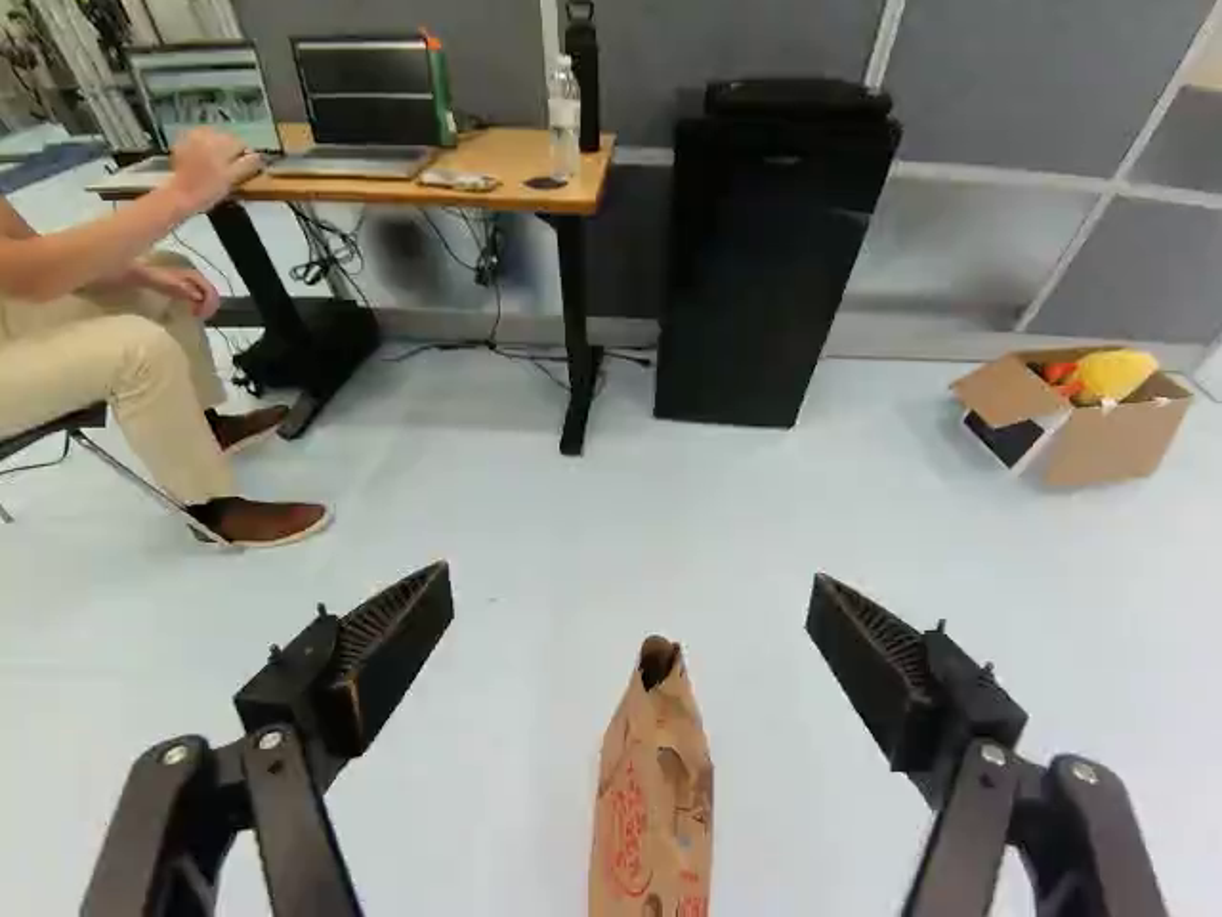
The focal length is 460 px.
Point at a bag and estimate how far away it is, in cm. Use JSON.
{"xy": [652, 860], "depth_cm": 52.8}
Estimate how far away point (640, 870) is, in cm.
54.7
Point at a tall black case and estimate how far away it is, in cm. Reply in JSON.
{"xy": [774, 195], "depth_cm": 99.4}
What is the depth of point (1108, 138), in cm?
120.8
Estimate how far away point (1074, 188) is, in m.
1.304
